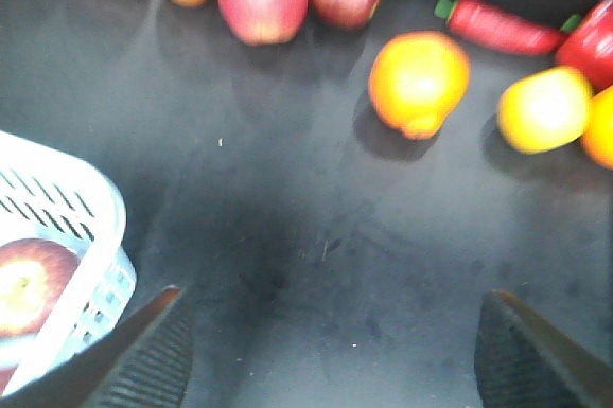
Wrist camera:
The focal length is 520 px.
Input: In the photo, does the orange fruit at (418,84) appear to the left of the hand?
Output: No
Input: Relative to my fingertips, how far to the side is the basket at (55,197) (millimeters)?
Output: Left 207 mm
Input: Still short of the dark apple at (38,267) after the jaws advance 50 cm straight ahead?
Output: No
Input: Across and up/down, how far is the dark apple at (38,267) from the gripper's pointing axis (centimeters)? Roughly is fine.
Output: Left 22 cm / down 12 cm
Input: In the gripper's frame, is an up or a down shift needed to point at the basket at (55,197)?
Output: Down
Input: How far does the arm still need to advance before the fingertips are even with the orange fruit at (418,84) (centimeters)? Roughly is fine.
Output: Roughly 39 cm
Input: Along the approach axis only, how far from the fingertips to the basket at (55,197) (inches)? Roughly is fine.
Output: Roughly 10 in
